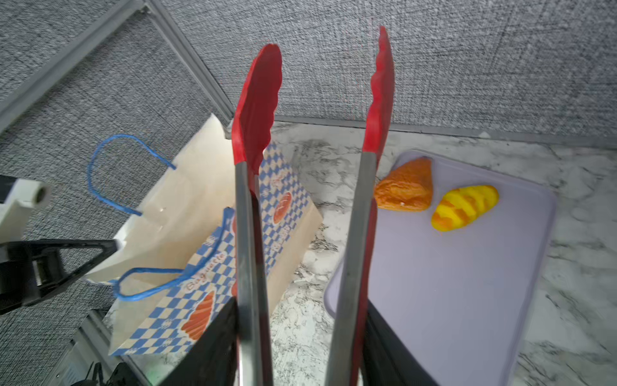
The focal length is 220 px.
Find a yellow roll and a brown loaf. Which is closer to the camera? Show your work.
Yellow roll: pixel (465, 206), depth ≈ 38.0 cm
Brown loaf: pixel (405, 188), depth ≈ 42.9 cm
Comparison: 38.0 < 42.9
Closer to the camera: yellow roll
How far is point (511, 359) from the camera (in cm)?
30.3
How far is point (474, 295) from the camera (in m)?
0.350
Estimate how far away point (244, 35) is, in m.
0.588
